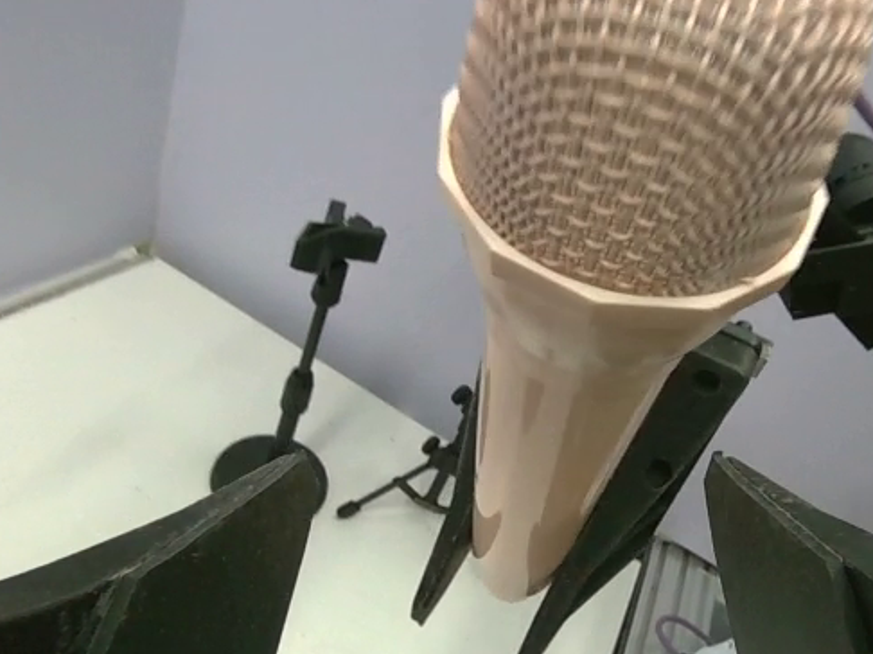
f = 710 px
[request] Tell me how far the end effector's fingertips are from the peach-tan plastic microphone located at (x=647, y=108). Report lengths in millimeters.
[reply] 97
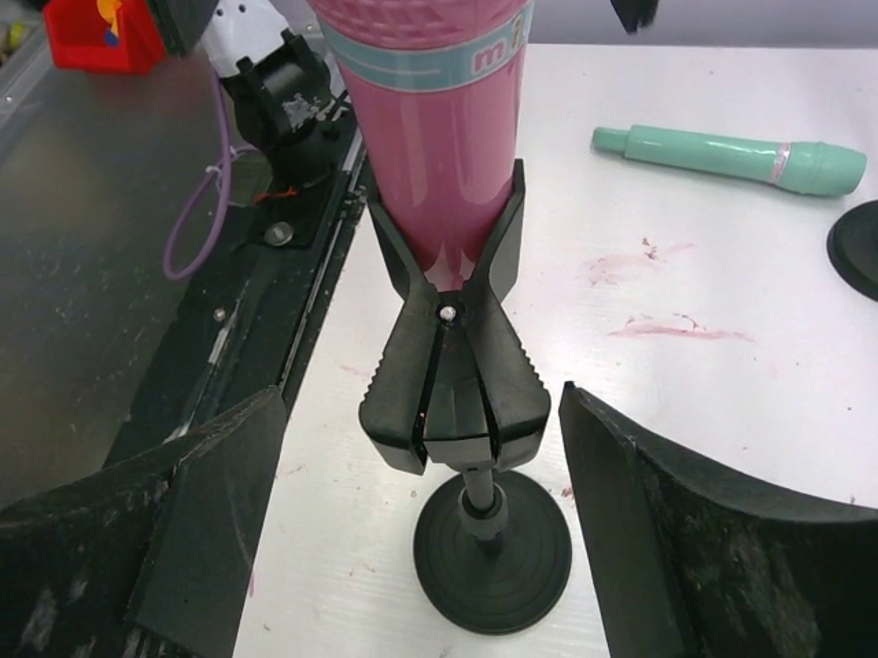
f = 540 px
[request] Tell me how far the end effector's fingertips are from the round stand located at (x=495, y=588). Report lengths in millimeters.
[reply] 262
